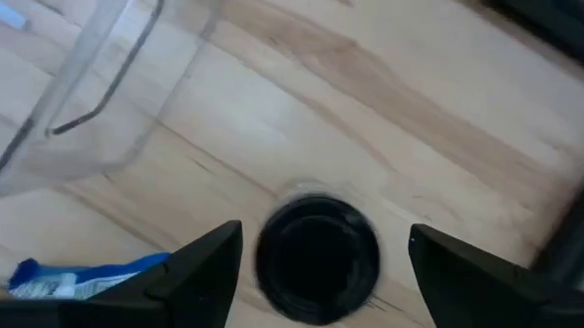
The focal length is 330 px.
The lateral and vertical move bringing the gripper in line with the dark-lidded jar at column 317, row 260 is 0.4 centimeters to the left and 0.7 centimeters down.
